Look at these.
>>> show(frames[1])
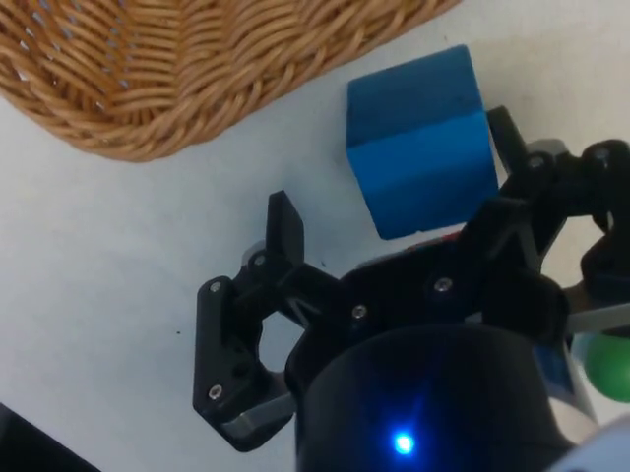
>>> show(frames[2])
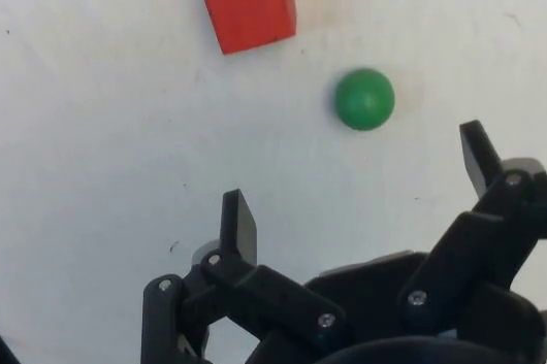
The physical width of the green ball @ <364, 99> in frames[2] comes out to 44 millimeters.
